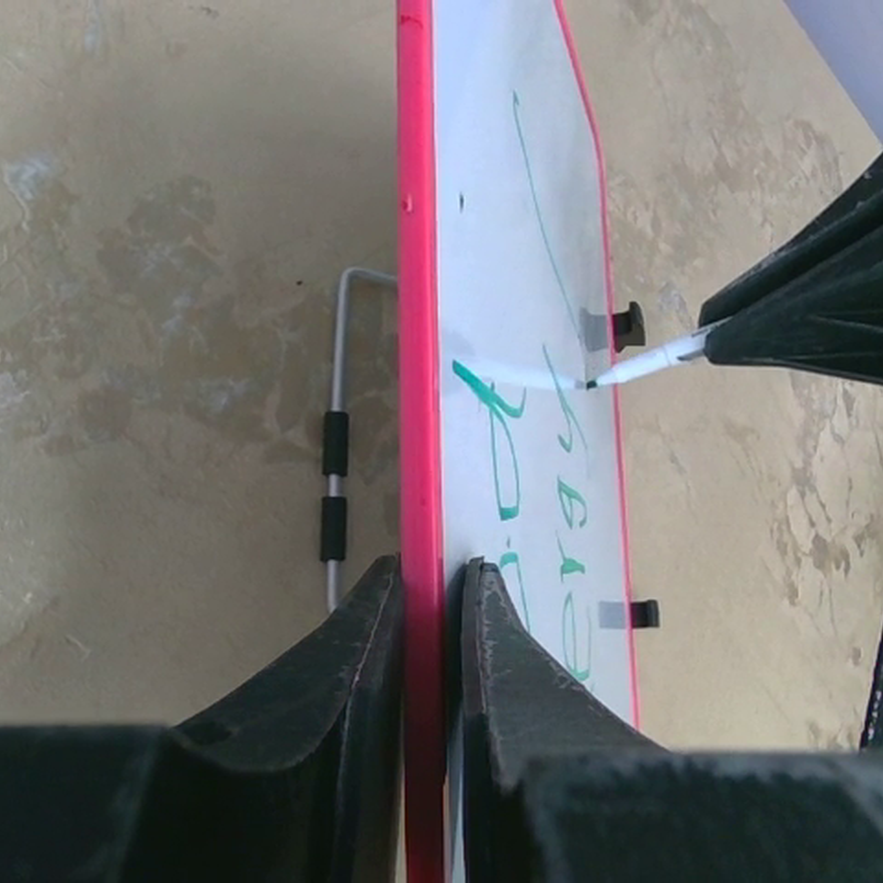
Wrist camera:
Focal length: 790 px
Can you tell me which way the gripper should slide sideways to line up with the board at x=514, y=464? right
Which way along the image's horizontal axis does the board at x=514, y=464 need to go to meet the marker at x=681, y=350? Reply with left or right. right
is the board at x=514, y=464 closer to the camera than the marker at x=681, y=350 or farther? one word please closer
